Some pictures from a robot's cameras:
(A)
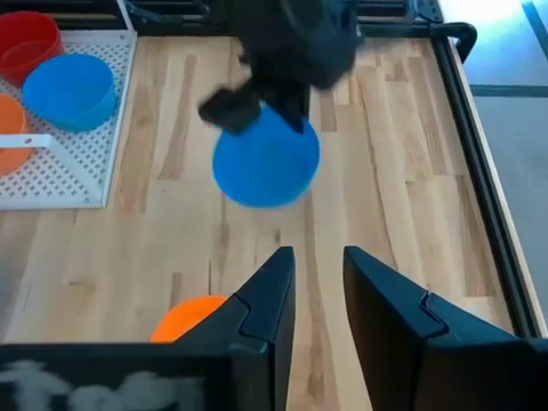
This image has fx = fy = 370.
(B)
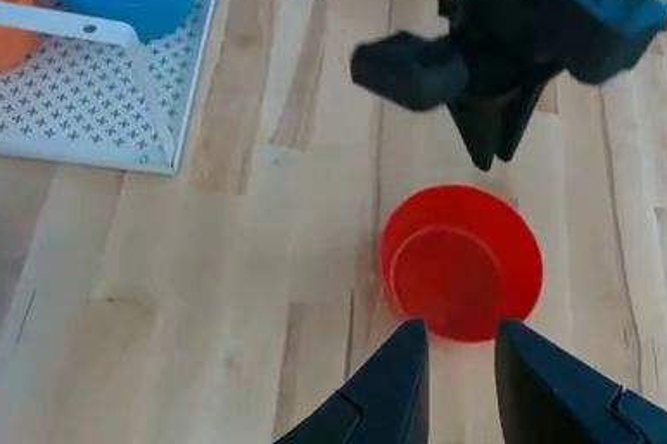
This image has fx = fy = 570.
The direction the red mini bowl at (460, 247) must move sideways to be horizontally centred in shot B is left.
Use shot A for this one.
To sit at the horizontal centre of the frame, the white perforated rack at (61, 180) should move right.
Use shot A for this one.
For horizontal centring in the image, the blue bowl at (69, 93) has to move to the right.
